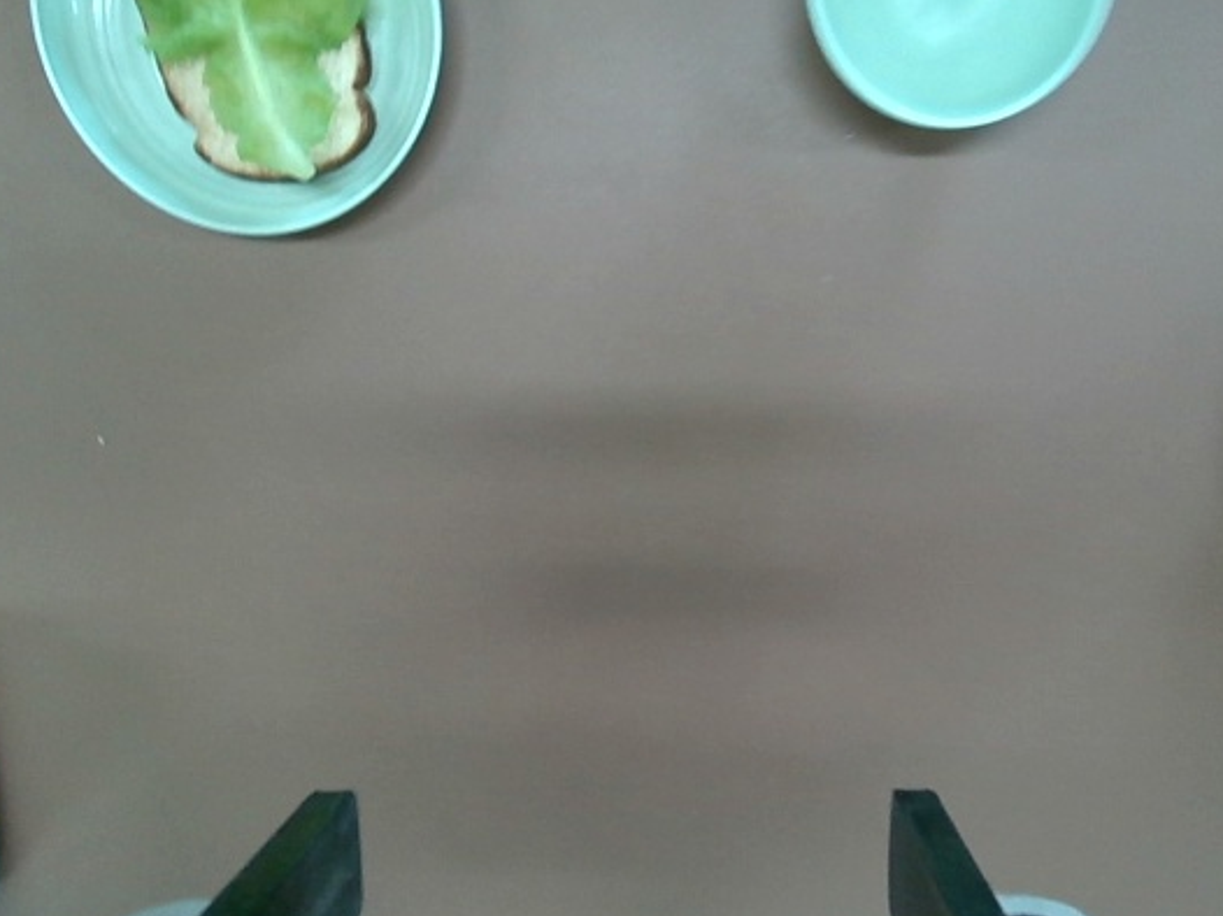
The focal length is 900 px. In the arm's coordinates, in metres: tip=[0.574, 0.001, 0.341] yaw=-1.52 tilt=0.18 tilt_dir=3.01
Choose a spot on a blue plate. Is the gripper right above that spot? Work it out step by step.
Blue plate: at (952, 12)
Going straight down, the gripper lands at: (685, 420)
Error right in the image ≈ 0.133 m
Error up in the image ≈ 0.202 m
Image right, in the arm's axes = (cos(yaw), sin(yaw)) = (cos(-1.52), sin(-1.52)) = (0.051, -0.999)
Image up, in the arm's axes = (-sin(yaw), cos(yaw)) = (0.999, 0.051)
Move = error right × image right + error up × image up = 0.133 × (0.051, -0.999) + 0.202 × (0.999, 0.051) = (0.209, -0.123) m
New position = tip + move = (0.574, 0.001) + (0.209, -0.123) = (0.783, -0.122) m
Length of the move = √(0.209² + (-0.123)²) = 0.243 m
Lined up (within 0.02 m)? 0.243 ≥ 0.02, so no
